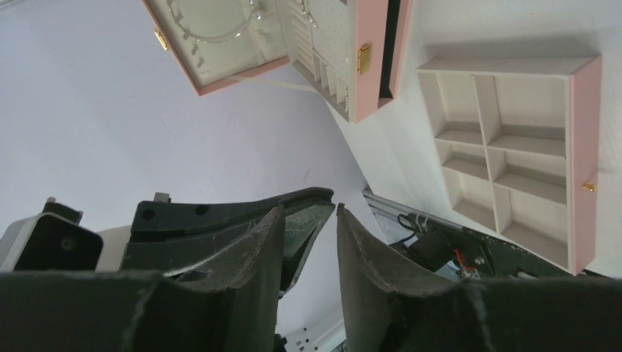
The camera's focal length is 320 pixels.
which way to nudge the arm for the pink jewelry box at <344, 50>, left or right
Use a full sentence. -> From the hand's current position, the pink jewelry box at <344, 50> is to the right.
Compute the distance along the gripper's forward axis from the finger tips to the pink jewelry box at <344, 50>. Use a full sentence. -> For the fingertips to be even with the pink jewelry box at <344, 50>, the arm must advance 26.2 cm.
